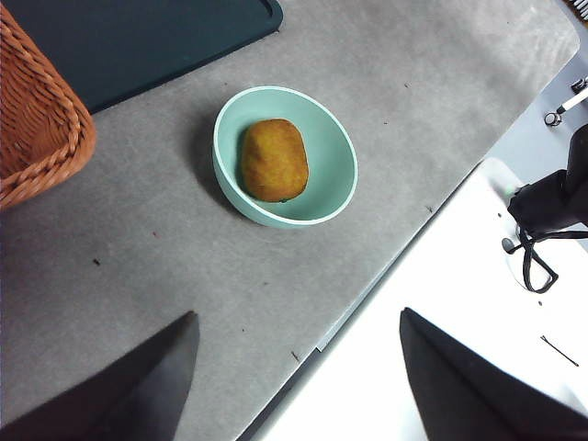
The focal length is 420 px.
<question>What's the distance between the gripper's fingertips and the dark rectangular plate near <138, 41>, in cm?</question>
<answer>About 32.8 cm.</answer>
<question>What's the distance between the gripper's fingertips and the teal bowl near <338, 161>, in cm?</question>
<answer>About 25.2 cm.</answer>
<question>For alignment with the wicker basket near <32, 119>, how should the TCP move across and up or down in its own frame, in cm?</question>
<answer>Left: 17.2 cm and up: 3.8 cm.</answer>
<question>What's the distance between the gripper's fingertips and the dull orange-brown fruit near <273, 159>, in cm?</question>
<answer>About 21.6 cm.</answer>
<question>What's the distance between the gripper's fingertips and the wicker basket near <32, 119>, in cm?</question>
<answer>About 24.4 cm.</answer>
